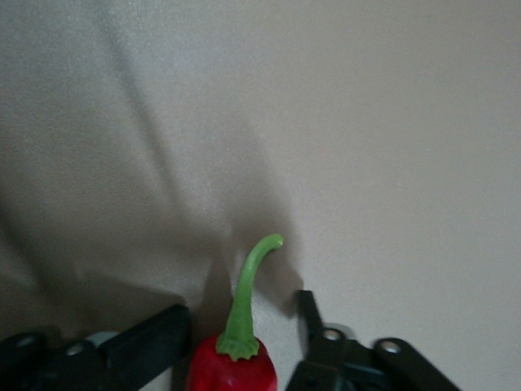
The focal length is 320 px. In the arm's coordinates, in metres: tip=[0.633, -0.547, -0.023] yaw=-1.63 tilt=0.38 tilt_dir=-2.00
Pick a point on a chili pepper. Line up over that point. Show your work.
Chili pepper: at (230, 362)
Going straight down, the gripper lands at: (243, 318)
Offset right in the image ≈ -0.018 m
Offset up in the image ≈ 0.009 m, after correcting for the viewing angle (in raw pixels, the point is below the landing spot)
Image right, in the arm's axes = (cos(yaw), sin(yaw)) = (cos(-1.63), sin(-1.63)) = (-0.059, -0.998)
Image up, in the arm's axes = (-sin(yaw), cos(yaw)) = (0.998, -0.059)
Move = offset right × image right + offset up × image up = -0.018 × (-0.059, -0.998) + 0.009 × (0.998, -0.059) = (0.010, 0.017) m
New position = tip + move = (0.633, -0.547) + (0.010, 0.017) = (0.643, -0.530) m
Length of the move = √(0.010² + 0.017²) = 0.01972 m
Lined up to begin with (within 0.02 m)? 0.01972 < 0.02, so yes
